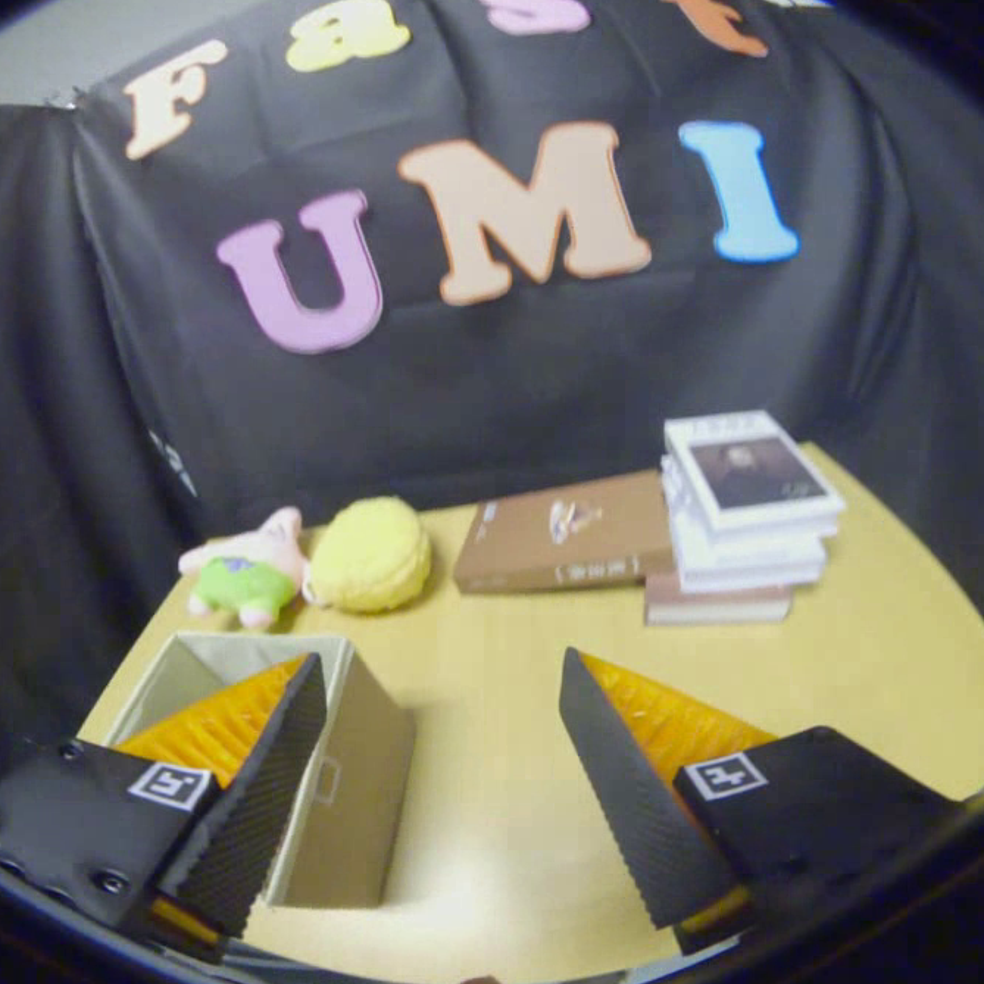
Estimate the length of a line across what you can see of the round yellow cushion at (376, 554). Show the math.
Physical size: about 15.6 cm
Opposite edges: (312, 554), (431, 554)
Size in the image = 431 - 312 = 119 px
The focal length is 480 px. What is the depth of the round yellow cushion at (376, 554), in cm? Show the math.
Distance = focal length * physical size / size in the image = 480 * 15.6 / 119 = 62.9 cm
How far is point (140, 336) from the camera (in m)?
0.883
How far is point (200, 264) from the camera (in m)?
0.833
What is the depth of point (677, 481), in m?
0.611
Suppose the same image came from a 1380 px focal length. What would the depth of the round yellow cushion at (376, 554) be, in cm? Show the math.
Distance = focal length * physical size / size in the image = 1380 * 15.6 / 119 = 180.9 cm
